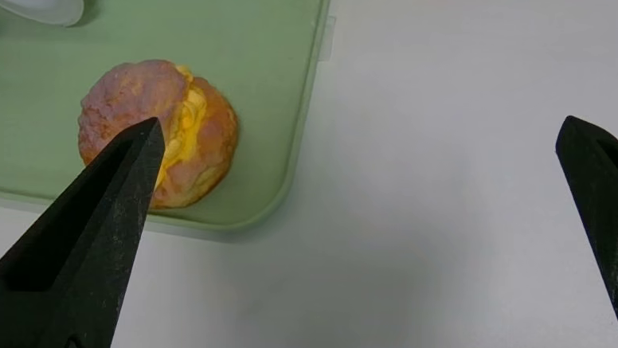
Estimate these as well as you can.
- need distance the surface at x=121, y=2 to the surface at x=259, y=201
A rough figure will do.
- 0.17 m
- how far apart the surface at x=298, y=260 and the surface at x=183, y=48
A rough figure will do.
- 0.15 m
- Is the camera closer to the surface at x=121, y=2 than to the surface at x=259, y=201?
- no
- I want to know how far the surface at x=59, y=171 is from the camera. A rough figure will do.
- 0.30 m
